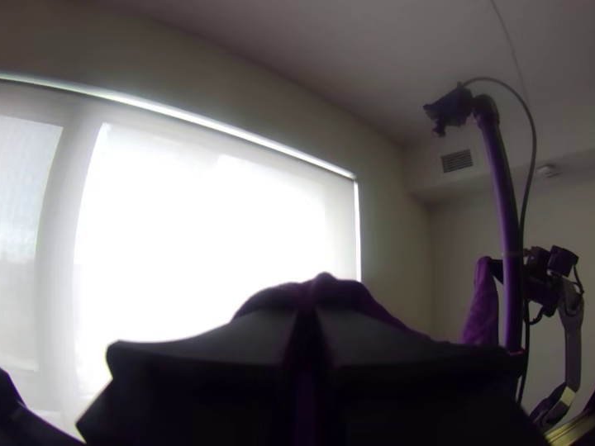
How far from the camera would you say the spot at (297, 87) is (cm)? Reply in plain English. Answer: 136.7 cm from the camera.
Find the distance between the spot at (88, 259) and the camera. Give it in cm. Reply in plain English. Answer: Roughly 67.5 cm.
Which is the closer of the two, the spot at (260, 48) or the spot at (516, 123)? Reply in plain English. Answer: Should be the spot at (260, 48).
